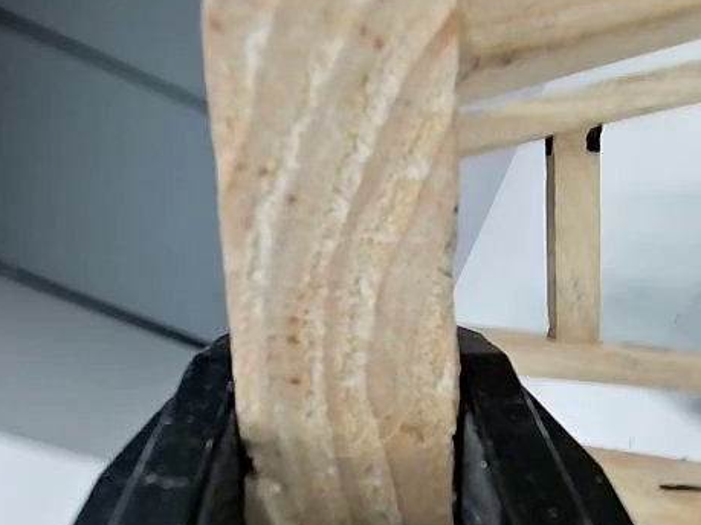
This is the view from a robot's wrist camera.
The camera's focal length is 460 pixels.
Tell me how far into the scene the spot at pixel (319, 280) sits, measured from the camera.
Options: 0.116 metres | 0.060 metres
0.060 metres
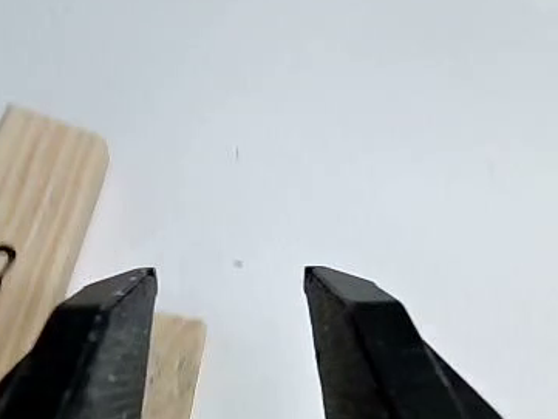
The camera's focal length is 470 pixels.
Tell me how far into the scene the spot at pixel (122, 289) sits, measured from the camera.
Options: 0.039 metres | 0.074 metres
0.074 metres
